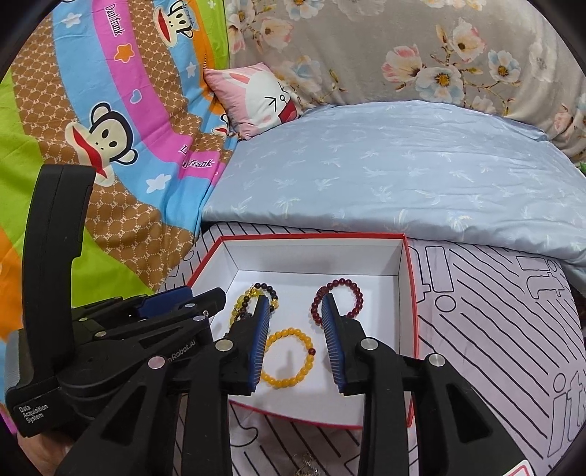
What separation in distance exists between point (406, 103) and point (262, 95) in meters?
0.59

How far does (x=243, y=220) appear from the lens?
0.39 meters

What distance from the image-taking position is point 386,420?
4.0 cm

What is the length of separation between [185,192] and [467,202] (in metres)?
0.54

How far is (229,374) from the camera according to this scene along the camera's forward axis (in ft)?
0.21

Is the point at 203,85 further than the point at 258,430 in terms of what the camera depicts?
Yes

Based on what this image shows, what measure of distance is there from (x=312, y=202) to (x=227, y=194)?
0.19 metres

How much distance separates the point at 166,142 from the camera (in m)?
0.50

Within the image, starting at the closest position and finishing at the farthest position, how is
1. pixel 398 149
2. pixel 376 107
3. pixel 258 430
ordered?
pixel 258 430, pixel 398 149, pixel 376 107

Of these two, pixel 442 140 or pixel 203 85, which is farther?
pixel 203 85

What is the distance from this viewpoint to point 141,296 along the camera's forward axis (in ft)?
0.49

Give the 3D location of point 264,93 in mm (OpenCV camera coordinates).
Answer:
(-116, -603, 743)

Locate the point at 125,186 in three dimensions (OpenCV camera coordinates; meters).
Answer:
(-0.357, -0.126, 0.371)

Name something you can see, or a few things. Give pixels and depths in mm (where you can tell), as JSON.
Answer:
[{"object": "yellow bracelet", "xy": [289, 359]}, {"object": "red-edged box", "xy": [311, 236], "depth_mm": 251}]

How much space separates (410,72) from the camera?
2.065 ft

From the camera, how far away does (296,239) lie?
258 millimetres

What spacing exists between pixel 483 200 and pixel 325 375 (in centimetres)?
34.3

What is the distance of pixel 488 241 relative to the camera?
23.0 cm
